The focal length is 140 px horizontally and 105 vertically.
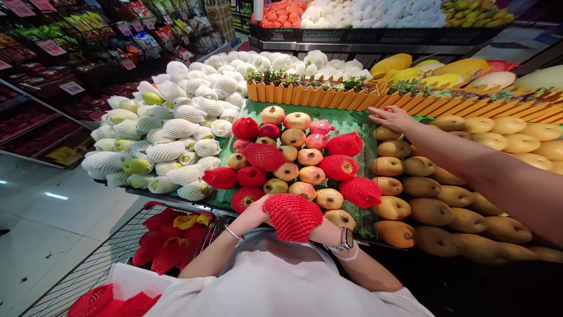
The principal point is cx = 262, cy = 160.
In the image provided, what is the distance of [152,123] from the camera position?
0.510 metres

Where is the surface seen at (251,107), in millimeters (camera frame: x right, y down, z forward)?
(-53, -326, 640)

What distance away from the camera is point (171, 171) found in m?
0.479

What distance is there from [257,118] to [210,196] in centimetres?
46.4

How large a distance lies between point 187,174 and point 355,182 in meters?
0.534

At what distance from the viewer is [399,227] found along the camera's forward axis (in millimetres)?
366

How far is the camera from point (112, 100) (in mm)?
633

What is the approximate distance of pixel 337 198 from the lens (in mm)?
402

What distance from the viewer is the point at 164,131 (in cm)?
49.4

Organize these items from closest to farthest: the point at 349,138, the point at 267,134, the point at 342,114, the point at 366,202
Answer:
the point at 366,202 < the point at 349,138 < the point at 267,134 < the point at 342,114

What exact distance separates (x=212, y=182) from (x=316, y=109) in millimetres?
572

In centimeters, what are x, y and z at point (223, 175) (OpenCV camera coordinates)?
(-11.6, 5.9, 40.8)

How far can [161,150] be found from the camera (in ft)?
1.558

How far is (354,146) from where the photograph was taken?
42.8 cm

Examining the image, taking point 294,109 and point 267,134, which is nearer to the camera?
point 267,134

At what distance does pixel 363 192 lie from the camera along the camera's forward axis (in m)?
0.366

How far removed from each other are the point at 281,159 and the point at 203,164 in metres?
0.284

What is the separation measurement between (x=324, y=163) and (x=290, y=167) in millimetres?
117

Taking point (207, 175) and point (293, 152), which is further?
point (293, 152)

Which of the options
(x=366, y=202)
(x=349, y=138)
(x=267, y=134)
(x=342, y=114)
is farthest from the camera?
(x=342, y=114)

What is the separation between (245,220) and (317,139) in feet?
1.298

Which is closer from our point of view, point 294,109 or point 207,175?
point 207,175

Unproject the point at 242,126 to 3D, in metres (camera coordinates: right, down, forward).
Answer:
(-0.068, -0.152, 0.474)
